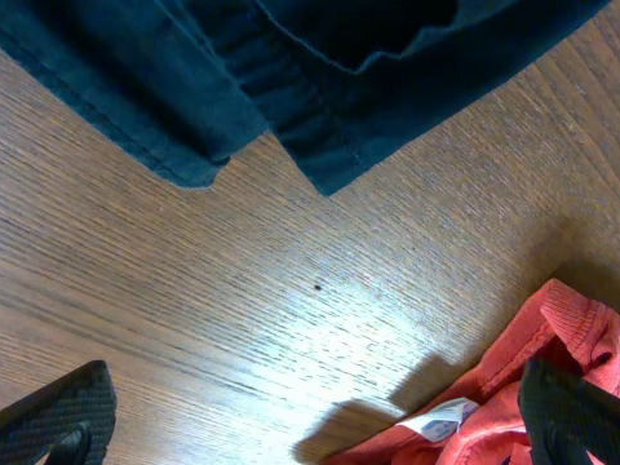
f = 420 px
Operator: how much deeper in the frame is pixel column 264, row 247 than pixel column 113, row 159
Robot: Estimated 2.2 centimetres.
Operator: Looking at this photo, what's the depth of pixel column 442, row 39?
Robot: Roughly 7.9 centimetres.
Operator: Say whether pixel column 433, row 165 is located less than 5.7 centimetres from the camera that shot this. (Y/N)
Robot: N.
